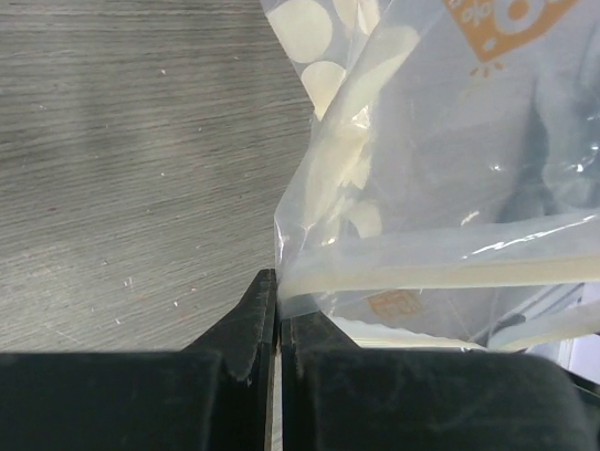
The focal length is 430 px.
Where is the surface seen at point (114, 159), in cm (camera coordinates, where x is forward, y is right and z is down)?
(21.6, -9.4, -3.3)

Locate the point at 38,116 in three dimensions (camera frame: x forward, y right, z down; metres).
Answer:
(0.190, -0.119, -0.049)

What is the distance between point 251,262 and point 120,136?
0.114m

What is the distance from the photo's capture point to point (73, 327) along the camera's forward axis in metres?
0.221

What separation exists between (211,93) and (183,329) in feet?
0.466

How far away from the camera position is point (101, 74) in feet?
0.666

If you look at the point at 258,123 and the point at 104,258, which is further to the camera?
the point at 258,123

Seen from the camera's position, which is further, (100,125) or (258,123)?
(258,123)

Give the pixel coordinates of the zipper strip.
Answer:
(459, 273)

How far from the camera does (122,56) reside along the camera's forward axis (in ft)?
0.680

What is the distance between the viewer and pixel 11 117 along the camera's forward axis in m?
0.184

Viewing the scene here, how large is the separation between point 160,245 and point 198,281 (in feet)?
0.114

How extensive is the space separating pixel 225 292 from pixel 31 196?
0.414 ft

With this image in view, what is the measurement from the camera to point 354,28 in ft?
0.605

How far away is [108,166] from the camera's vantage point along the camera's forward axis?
21.5 centimetres

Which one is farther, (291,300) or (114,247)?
(114,247)

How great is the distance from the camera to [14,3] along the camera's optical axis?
0.176m

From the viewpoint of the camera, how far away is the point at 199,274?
26.2 cm
